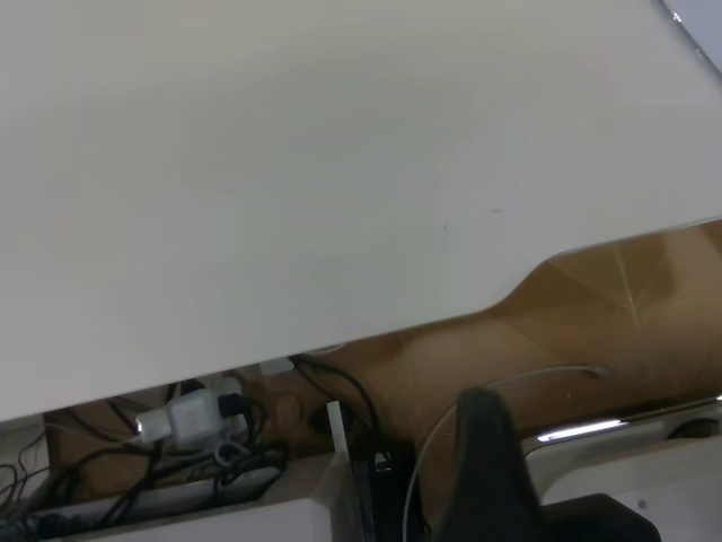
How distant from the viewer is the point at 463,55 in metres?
0.446

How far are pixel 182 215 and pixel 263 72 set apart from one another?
0.106 m

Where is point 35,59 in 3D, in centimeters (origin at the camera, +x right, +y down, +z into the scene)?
(-21.7, -14.3, 45.4)

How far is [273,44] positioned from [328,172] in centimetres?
9.3

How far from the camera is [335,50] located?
45.0 centimetres

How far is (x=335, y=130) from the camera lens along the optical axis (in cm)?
44.3

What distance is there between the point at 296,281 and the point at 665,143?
24.5 cm

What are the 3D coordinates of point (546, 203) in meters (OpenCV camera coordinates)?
(0.111, -0.047, 0.432)

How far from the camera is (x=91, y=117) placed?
449mm

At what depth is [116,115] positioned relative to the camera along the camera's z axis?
1.470 feet

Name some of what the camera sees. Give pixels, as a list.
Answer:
- power strip (192, 420)

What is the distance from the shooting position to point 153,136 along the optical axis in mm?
446

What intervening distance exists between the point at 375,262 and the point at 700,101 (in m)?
0.227

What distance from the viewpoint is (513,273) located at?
42.5 centimetres

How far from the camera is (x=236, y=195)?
1.442 ft
